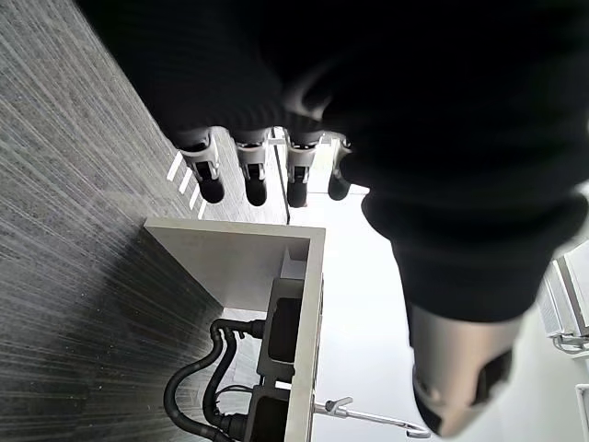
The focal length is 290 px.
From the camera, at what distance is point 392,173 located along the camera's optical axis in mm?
68

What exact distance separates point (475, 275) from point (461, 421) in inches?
2.27

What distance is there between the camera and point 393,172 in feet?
0.221

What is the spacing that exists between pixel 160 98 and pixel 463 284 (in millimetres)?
107

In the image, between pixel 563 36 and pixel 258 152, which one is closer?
pixel 563 36

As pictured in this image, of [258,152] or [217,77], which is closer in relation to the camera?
[217,77]

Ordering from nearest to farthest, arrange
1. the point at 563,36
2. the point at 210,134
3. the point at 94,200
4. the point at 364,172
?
the point at 563,36 → the point at 364,172 → the point at 210,134 → the point at 94,200

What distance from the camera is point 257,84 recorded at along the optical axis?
3.47 inches

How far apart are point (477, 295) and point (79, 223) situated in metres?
0.536

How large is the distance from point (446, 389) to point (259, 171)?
0.498 ft

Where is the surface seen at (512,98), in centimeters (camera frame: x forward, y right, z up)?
(5.0, 3.6, 2.4)

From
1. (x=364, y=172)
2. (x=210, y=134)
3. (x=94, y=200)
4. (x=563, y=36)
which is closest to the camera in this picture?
(x=563, y=36)

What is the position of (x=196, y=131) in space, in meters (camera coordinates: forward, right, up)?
(0.121, -0.044, 0.045)

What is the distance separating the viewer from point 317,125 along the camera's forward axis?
9.9 cm

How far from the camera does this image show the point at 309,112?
8.6cm

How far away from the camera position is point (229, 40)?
75 millimetres

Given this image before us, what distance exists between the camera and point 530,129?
0.165 feet

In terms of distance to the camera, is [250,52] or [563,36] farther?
[250,52]

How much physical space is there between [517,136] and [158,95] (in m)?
0.101

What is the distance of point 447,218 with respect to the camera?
0.066 m

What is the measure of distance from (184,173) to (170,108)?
0.635m

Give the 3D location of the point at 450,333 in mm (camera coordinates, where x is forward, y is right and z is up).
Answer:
(75, 39, -25)

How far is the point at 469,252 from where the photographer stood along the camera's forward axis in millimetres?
63
